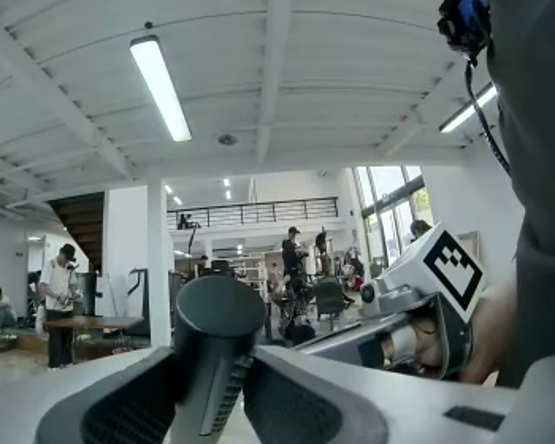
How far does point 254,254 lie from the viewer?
4.981 meters

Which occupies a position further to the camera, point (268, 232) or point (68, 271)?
point (268, 232)

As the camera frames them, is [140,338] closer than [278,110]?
No

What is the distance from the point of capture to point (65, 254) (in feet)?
7.113

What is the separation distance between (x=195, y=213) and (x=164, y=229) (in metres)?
1.639

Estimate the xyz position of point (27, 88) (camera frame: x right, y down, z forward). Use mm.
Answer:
(-1914, -1169, 1118)

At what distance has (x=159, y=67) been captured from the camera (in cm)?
136.1

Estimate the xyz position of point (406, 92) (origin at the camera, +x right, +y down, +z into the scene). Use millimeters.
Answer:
(1542, -1448, 2590)

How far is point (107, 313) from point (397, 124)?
16.513ft

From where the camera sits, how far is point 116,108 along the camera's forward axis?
1969 mm

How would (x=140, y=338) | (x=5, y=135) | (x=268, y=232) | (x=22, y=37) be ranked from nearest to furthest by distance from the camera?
(x=22, y=37) < (x=5, y=135) < (x=140, y=338) < (x=268, y=232)

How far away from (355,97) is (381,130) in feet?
3.245

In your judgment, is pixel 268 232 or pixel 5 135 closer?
pixel 5 135

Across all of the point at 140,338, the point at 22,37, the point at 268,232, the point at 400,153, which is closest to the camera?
the point at 22,37

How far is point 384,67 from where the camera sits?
2.178 meters

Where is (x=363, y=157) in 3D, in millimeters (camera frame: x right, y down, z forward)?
(1368, -988, 3797)

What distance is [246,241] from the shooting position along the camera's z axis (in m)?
4.948

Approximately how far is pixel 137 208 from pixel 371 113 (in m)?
3.833

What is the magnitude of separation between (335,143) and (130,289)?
153.58 inches

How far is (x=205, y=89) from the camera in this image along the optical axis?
2099 millimetres

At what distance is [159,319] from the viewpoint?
280.3 cm

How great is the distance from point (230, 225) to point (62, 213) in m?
3.446

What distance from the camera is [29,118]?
156.4 centimetres
